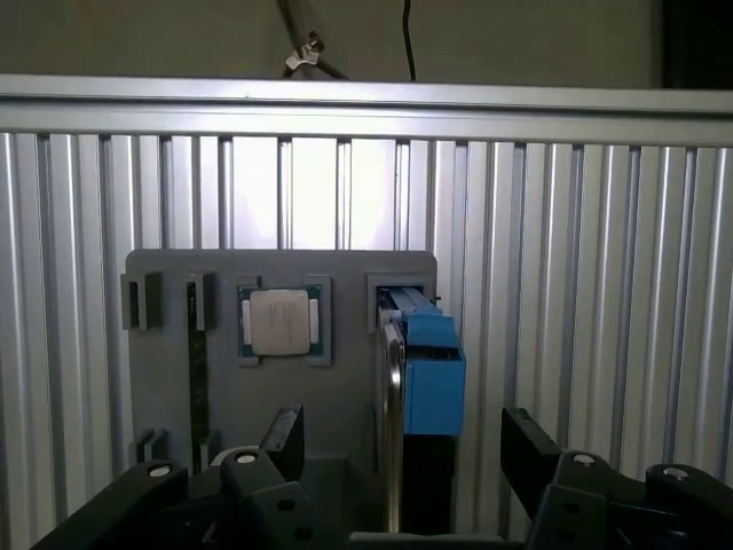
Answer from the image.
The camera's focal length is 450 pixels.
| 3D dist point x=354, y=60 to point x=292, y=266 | 851 millimetres. |
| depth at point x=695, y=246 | 314 millimetres. |
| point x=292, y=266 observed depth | 296 millimetres. |
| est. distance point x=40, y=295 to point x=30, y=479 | 132 millimetres. |
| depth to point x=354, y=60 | 999 millimetres. |
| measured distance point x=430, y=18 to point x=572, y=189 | 890 millimetres. |
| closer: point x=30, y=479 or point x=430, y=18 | Point x=30, y=479. |
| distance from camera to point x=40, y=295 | 303 millimetres. |
